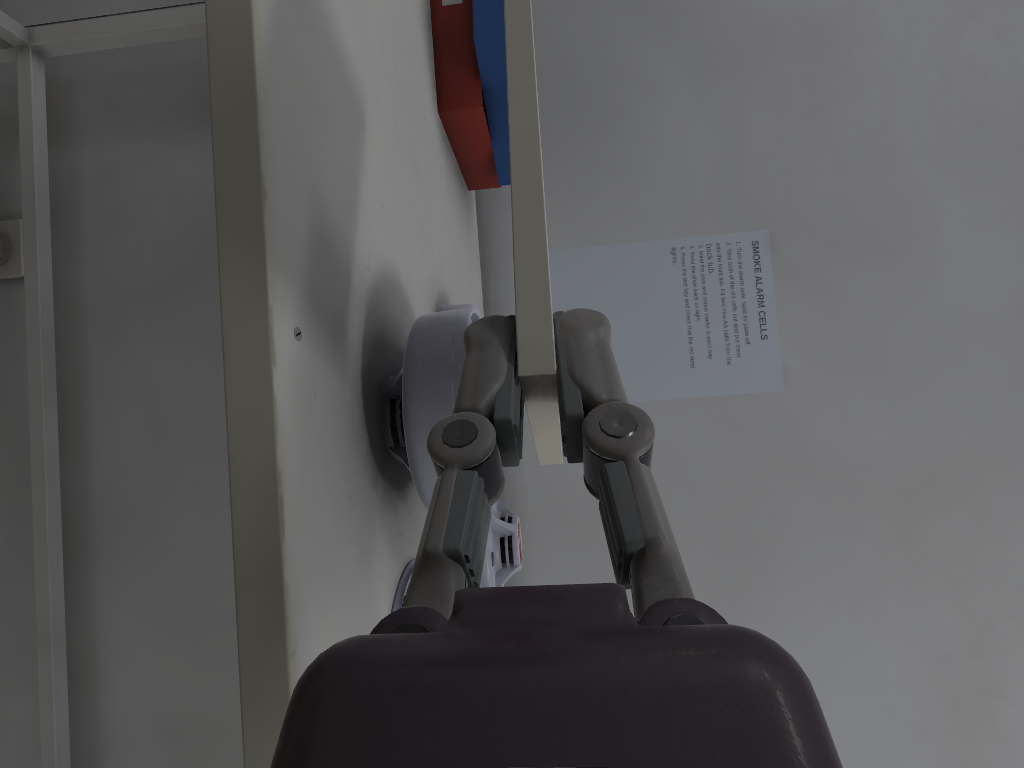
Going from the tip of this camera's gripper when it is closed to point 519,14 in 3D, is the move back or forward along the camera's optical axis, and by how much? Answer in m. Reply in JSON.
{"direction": "forward", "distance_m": 0.032}

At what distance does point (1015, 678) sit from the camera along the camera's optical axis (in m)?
0.638

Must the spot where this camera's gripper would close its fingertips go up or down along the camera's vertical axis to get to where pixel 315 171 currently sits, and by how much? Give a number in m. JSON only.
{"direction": "up", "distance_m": 0.075}

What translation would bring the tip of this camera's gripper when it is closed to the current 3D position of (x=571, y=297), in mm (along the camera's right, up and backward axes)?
(73, 111, -577)

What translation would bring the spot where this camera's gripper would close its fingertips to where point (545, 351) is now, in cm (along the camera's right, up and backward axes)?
(0.1, 0.3, 1.1)

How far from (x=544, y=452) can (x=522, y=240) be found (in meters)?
0.069

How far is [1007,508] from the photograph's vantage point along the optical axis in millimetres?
646

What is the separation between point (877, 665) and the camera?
2.135ft

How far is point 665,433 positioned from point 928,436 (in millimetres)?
323

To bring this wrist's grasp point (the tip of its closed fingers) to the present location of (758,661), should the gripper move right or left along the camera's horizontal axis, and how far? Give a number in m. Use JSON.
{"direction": "right", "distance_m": 0.019}

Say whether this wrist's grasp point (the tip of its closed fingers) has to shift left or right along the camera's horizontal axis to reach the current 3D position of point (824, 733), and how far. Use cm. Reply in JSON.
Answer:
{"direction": "right", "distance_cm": 2.4}

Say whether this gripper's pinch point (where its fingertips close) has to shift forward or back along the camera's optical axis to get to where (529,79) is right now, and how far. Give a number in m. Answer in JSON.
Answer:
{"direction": "forward", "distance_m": 0.021}

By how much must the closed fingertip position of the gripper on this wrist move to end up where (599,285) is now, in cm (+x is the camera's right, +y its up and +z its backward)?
(11.0, 12.7, -57.4)

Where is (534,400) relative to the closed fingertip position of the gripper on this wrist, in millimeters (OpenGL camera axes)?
(-1, -7, -1)

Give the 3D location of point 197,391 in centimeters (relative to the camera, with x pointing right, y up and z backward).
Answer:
(-43.9, -1.0, -73.2)

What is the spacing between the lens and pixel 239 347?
0.506 ft

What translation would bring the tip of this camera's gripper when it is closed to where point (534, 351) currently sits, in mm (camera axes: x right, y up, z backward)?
(-1, 3, 10)

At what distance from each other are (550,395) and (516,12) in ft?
0.379

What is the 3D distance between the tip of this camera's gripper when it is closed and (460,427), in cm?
3.0

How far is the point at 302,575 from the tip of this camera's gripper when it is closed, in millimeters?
102
